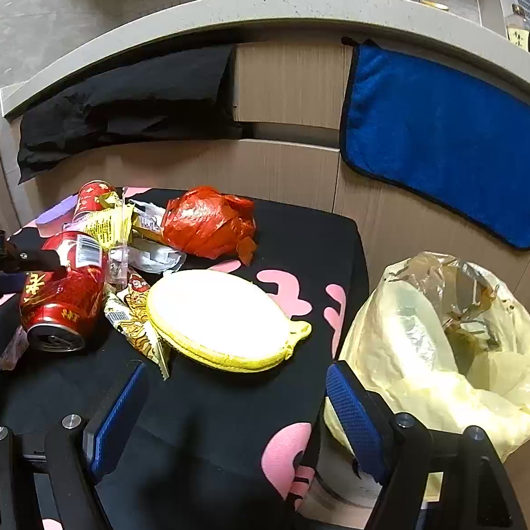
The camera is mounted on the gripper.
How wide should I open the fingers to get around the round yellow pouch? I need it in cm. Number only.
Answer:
11.1
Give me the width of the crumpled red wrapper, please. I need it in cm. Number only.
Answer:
9.7
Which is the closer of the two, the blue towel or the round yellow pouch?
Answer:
round yellow pouch
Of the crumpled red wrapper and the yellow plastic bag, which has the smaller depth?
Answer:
yellow plastic bag
